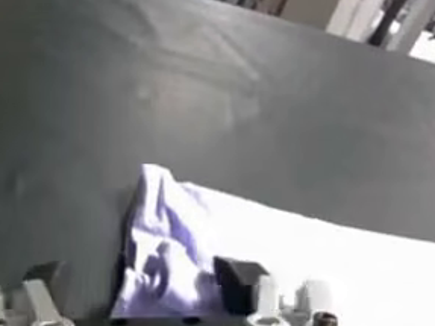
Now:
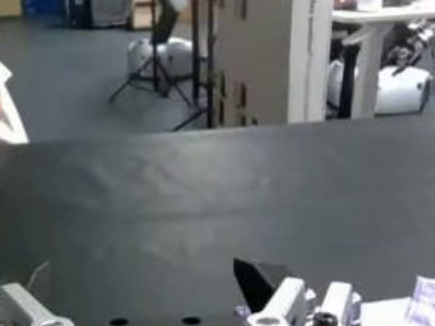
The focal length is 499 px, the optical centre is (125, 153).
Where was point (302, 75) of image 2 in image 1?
[352, 4]
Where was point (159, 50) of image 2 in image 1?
out of view
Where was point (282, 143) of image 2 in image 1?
[338, 52]
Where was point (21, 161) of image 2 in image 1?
out of view
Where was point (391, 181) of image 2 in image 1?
out of view
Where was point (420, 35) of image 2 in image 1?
out of view
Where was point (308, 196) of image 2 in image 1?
[354, 110]
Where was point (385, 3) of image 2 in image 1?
out of view
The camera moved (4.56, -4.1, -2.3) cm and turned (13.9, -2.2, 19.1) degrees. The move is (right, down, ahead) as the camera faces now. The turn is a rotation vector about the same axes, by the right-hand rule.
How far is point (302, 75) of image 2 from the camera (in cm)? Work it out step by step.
In image 1: (352, 4)
Lens distortion: small
Without the rotation = (352, 4) rotated by (-13.9, 2.2, -19.1) degrees = (322, 60)
Disparity in x = 322 − 302 = 20 px
Pixels from centre = 322 − 125 = 197 px
Depth = (focal length × move right − pixels from centre × move ahead) ÷ disparity = (499 × 4.56 − 197 × (-2.3)) ÷ 20 = (2275.44 − (-453.1)) ÷ 20 = 2728.54 ÷ 20 = 136.4 cm
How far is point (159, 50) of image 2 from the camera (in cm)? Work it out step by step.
In image 1: out of view, so can't triangulate
Estimated depth ≈ 379.1 cm
